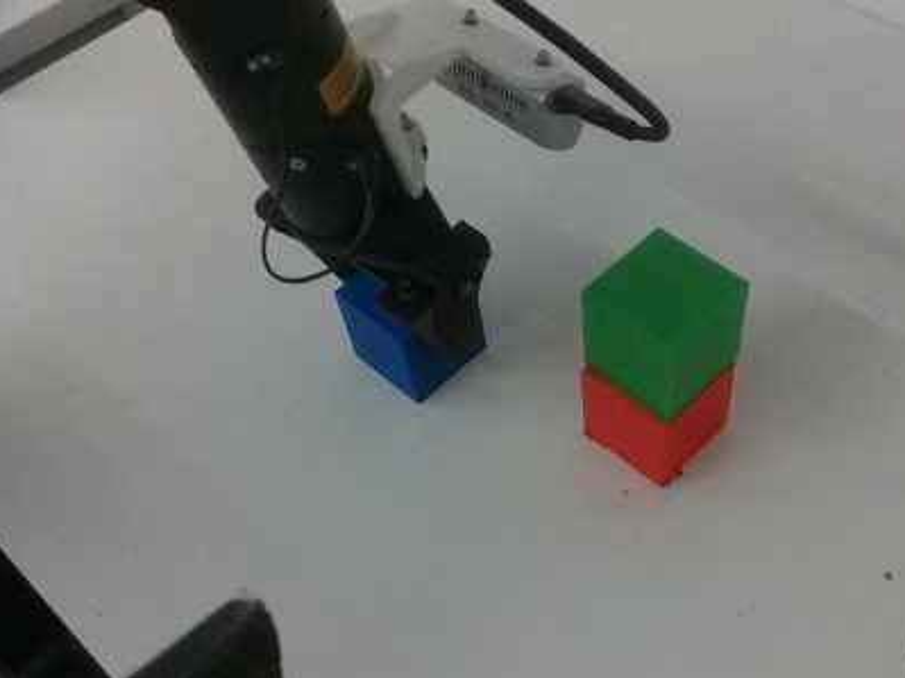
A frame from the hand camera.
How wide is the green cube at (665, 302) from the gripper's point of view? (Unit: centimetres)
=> 6.7 cm
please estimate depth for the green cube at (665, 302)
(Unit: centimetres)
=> 40.8 cm
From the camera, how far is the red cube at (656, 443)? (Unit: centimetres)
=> 45.7 cm
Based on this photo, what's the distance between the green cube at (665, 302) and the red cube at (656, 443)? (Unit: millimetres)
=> 76 mm
